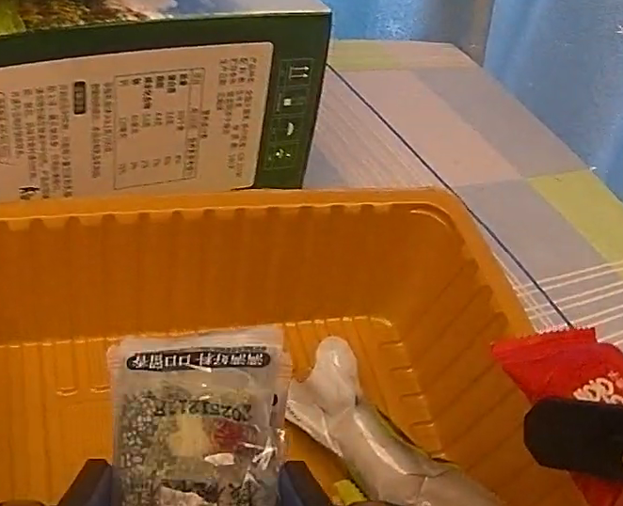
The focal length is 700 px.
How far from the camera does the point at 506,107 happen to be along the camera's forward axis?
603 millimetres

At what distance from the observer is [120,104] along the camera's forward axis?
1.100 feet

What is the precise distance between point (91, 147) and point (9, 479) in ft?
0.56

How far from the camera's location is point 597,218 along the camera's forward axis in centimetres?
49.8

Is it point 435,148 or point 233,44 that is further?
point 435,148

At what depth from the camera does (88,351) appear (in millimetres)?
312

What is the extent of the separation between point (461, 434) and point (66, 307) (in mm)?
190

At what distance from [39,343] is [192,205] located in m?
0.10

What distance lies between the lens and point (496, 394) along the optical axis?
0.980 ft

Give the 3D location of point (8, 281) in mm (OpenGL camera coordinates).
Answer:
(-131, -11, -287)

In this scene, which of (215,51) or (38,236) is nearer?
(38,236)

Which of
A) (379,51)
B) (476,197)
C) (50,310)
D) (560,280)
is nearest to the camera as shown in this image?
(50,310)

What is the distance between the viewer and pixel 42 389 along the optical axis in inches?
11.50

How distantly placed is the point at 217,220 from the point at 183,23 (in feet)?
0.33

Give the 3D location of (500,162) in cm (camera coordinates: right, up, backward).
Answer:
(14.6, 7.0, -52.6)

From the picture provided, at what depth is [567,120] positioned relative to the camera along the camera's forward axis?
0.83 meters

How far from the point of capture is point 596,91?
795 millimetres

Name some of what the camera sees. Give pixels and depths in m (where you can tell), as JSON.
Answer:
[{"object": "white wrapped snack", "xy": [367, 438], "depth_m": 0.287}, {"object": "green carton", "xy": [122, 105], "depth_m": 0.337}, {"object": "orange plastic tray", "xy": [181, 266], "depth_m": 0.312}, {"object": "clear snack packet", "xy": [195, 462]}]
